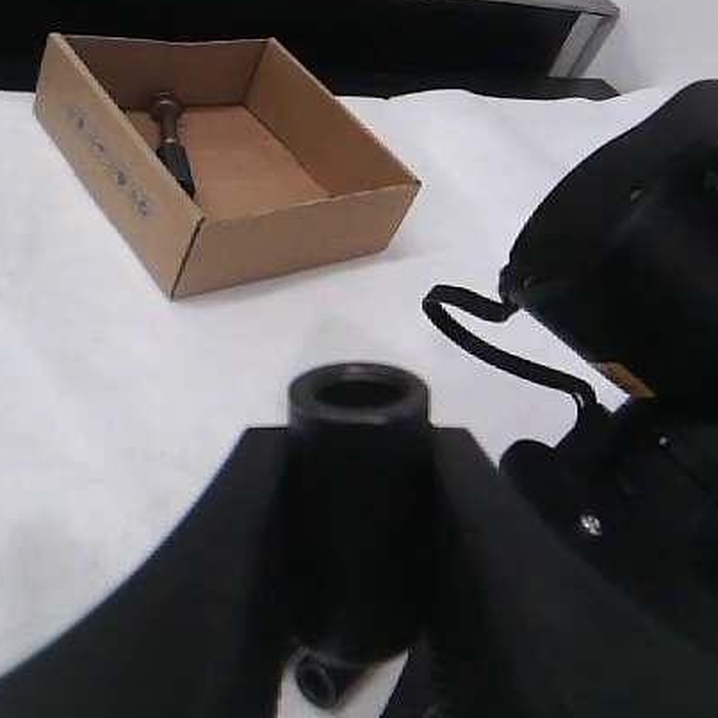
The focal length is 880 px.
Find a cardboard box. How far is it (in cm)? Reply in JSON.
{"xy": [300, 187], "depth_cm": 51.9}
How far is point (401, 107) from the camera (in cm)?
65.6
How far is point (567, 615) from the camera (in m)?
0.07
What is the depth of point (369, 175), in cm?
50.0
